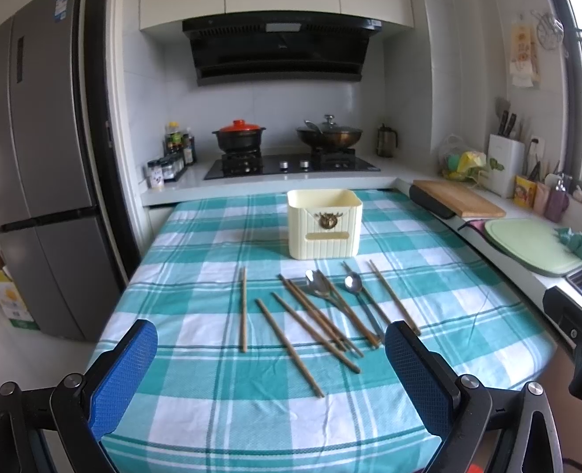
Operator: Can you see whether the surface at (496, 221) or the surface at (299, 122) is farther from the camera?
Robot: The surface at (299, 122), I'd say.
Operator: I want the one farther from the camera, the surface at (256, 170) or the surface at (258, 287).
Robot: The surface at (256, 170) is the more distant one.
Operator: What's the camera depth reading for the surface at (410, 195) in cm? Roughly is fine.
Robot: The surface at (410, 195) sits about 95 centimetres away.
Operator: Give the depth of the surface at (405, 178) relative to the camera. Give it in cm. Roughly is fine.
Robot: Depth: 105 centimetres.
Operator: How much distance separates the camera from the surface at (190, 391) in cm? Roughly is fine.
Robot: It's 31 centimetres away.
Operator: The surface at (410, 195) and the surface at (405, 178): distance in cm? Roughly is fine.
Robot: Around 13 centimetres, point to point.
